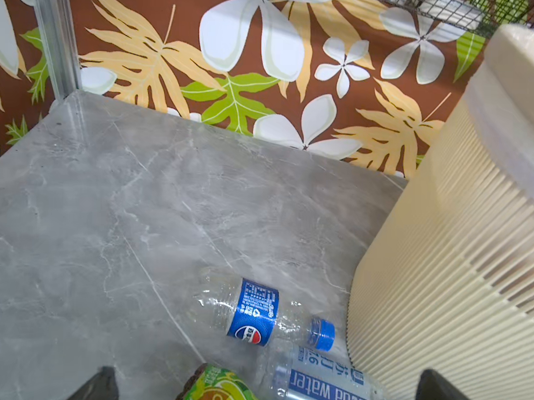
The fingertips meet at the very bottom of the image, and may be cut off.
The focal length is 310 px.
| fingertip plane to the ribbed cream plastic bin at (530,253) | 8 cm |
| the ribbed cream plastic bin horizontal side vs hand | right |
